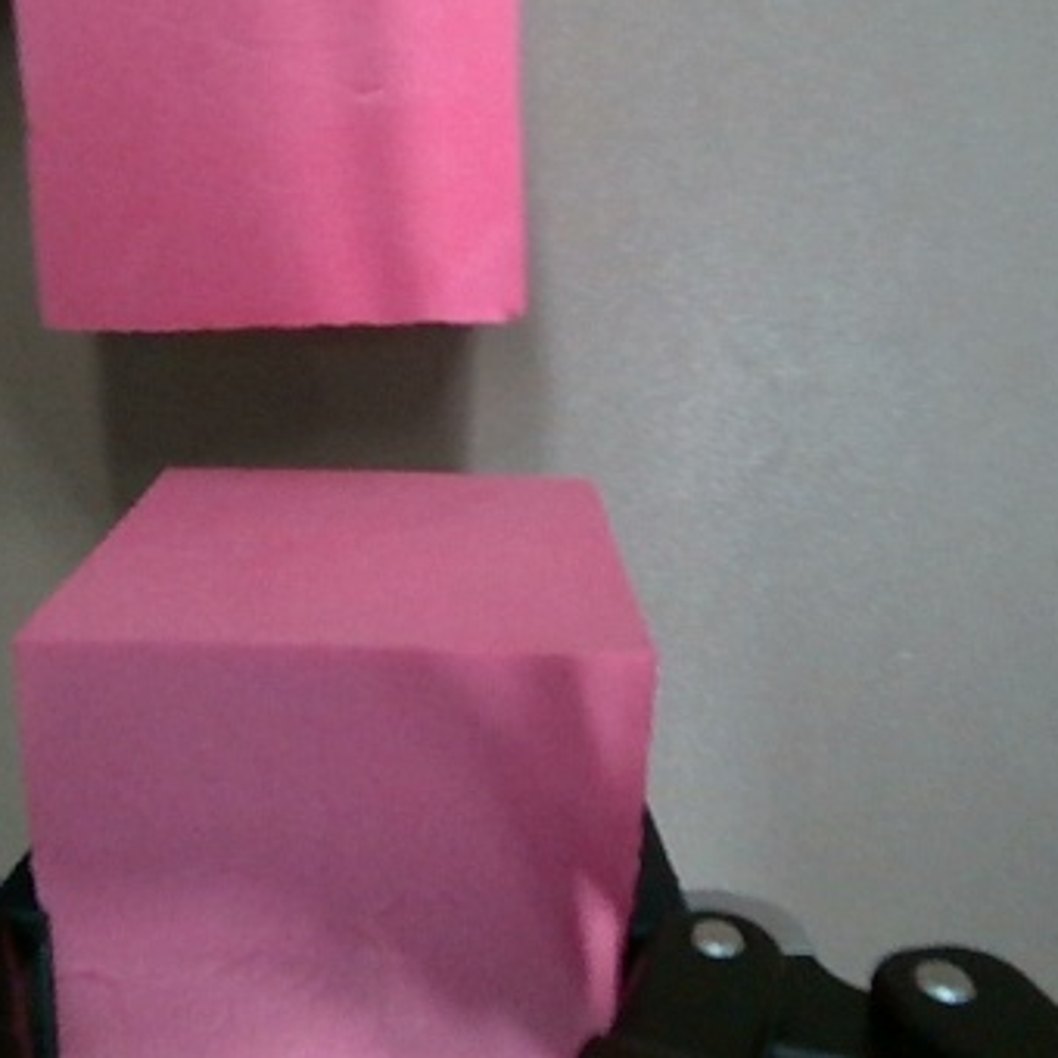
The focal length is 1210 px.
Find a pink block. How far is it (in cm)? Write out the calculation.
Position in the image: (337, 711)
Endpoints: (29, 804), (642, 804)
Span in pixels = 642 - 29 = 613 px
Physical span ≈ 5.7 cm
Distance = focal length × physical span / span in pixels = 1210 × 5.7 / 613 = 11.3 cm
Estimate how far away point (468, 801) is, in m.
0.111
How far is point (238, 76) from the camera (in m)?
0.139
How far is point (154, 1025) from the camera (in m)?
0.117
